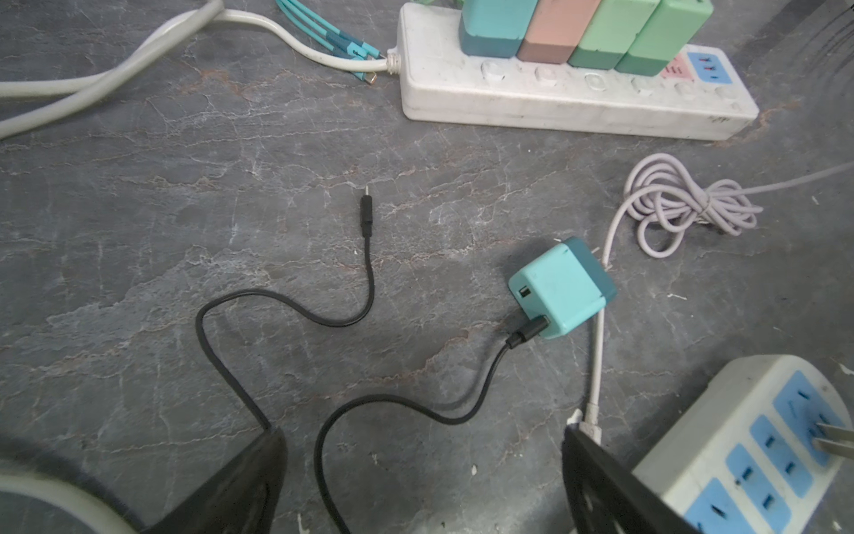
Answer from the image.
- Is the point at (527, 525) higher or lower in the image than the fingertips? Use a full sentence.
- The point at (527, 525) is lower in the image.
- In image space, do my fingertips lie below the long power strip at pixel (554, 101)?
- Yes.
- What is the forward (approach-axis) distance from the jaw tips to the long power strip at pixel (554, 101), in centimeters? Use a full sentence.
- In the gripper's forward direction, the gap from the tips to the long power strip at pixel (554, 101) measures 18.1 centimeters.
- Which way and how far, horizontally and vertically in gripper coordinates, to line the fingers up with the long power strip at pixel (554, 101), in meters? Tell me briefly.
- Shift 0.097 meters right and 0.094 meters up.
